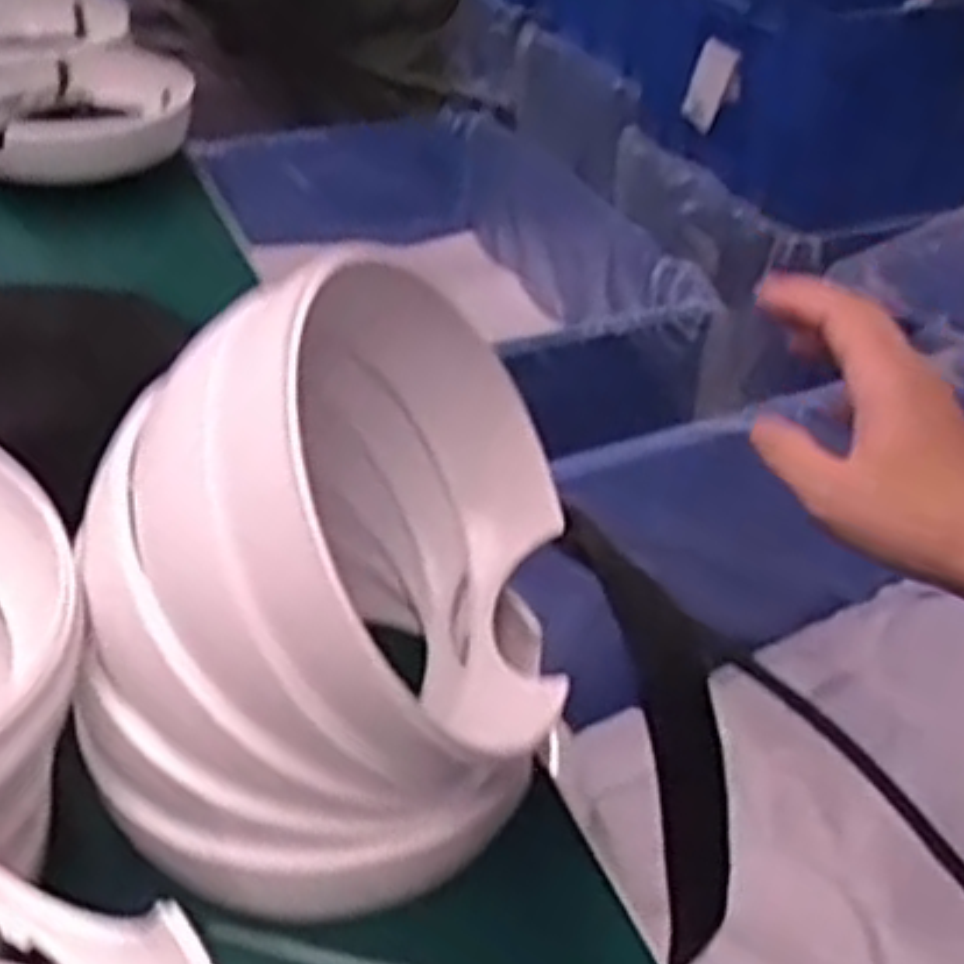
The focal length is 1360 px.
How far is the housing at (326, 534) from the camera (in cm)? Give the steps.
Edges: (322, 258), (322, 922)
Real size ≈ 15.2 cm
Size in pixels = 922 − 258 = 664 px
Distance = focal length × real size / size in pixels = 1360 × 15.2 / 664 = 31.1 cm
